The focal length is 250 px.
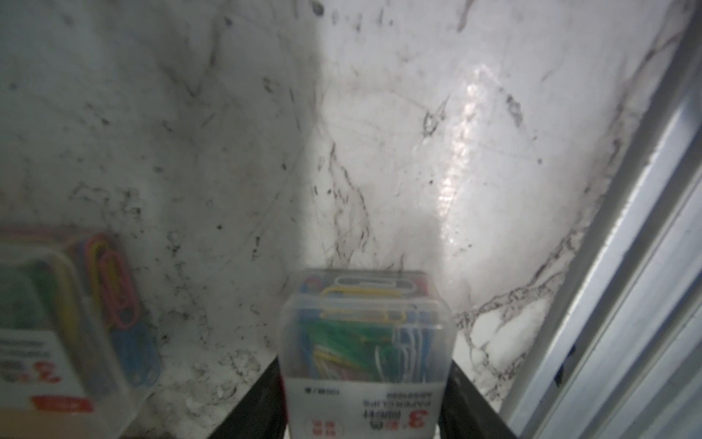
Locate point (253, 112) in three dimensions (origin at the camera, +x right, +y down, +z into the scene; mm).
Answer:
(-29, -28, 67)

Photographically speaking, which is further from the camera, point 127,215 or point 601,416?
point 601,416

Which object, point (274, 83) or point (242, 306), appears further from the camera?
point (242, 306)

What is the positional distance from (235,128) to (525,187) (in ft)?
0.29

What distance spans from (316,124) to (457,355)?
0.324 ft

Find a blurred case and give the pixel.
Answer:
[57, 323]

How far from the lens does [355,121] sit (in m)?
0.07

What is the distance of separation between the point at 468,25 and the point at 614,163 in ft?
0.19

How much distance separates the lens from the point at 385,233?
0.266ft

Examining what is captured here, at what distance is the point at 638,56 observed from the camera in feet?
0.21

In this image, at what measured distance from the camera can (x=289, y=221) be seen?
0.08 m

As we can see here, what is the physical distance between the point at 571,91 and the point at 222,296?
12.4cm

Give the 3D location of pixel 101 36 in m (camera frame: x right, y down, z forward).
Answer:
(-0.063, -0.043, 0.060)

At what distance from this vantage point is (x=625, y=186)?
0.245 feet

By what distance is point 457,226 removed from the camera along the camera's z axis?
0.264 feet

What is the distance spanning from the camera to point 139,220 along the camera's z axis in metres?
0.08

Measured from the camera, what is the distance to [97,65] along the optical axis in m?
0.06

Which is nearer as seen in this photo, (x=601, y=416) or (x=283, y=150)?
(x=283, y=150)
